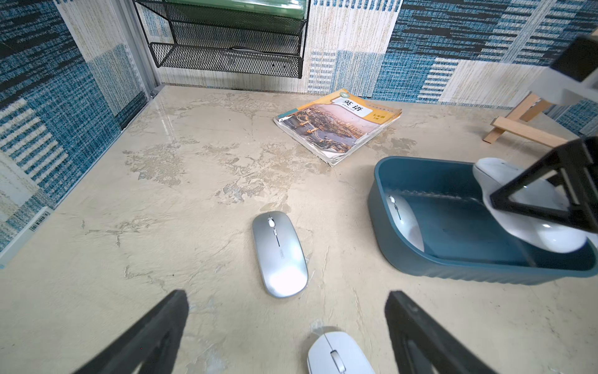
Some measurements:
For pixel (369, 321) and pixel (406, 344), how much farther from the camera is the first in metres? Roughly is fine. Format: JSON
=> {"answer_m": 0.15}
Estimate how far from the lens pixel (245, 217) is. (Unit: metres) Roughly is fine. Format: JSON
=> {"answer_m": 0.31}
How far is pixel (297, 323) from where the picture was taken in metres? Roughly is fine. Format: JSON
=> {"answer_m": 0.23}
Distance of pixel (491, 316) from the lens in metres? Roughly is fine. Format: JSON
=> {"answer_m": 0.24}
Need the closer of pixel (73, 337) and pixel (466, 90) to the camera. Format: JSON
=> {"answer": "pixel (73, 337)"}
